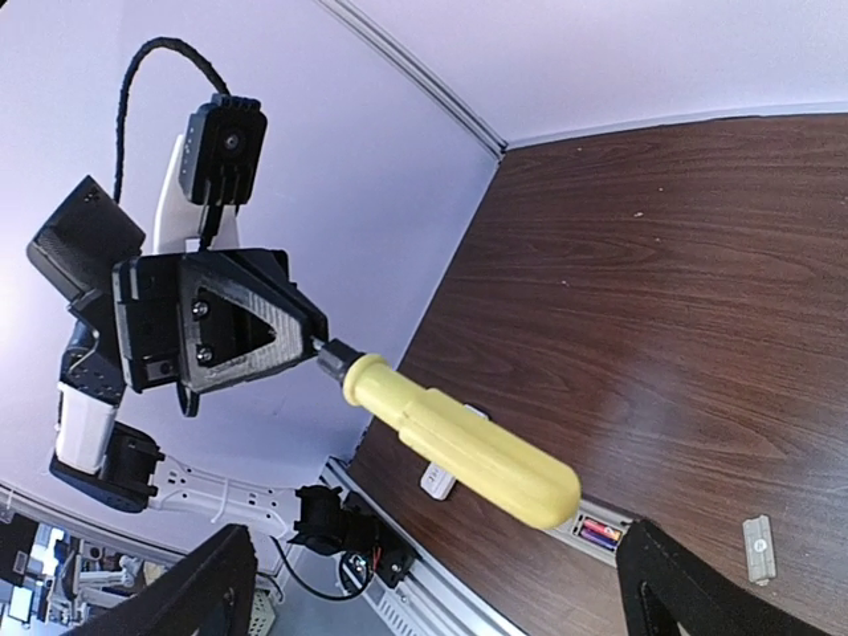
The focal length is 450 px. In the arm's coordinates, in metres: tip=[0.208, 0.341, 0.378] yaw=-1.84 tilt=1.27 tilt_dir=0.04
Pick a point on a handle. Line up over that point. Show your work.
Handle: pixel (508, 471)
Going straight down, the gripper lands at: (731, 573)
Offset right in the image ≈ 0.008 m, ignoring height (the point only appears left of the landing spot because of the viewpoint)
Offset up in the image ≈ 0.024 m
Image right, in the arm's axes = (cos(yaw), sin(yaw)) = (cos(-1.84), sin(-1.84)) = (-0.266, -0.964)
Image up, in the arm's axes = (-sin(yaw), cos(yaw)) = (0.964, -0.266)
Move = offset right * image right + offset up * image up = 0.008 * (-0.266, -0.964) + 0.024 * (0.964, -0.266) = (0.021, -0.014) m
New position = tip + move = (0.208, 0.341) + (0.021, -0.014) = (0.229, 0.327) m
Distance to move = sqrt(0.021^2 + (-0.014)^2) = 0.025 m
Lined up already (within 0.02 m)? 0.025 >= 0.02, so no
